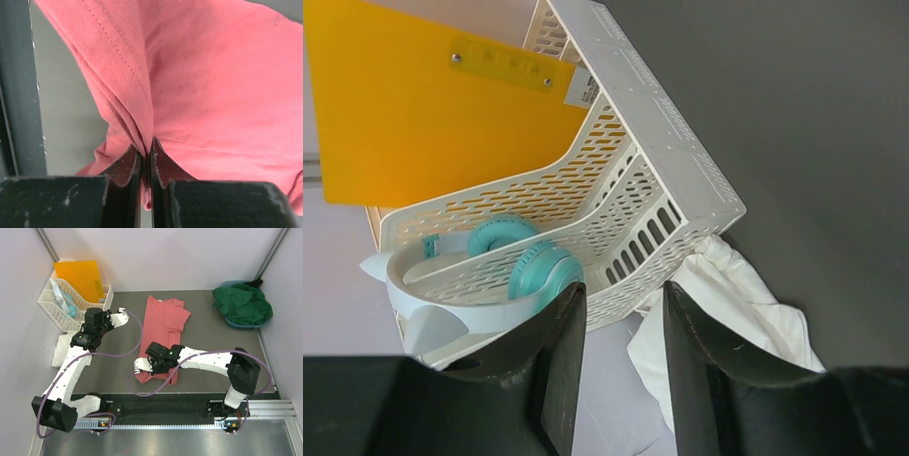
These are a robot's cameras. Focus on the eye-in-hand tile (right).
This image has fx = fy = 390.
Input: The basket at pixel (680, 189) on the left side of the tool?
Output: no
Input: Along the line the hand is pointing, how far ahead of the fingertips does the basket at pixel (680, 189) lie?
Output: 18 cm
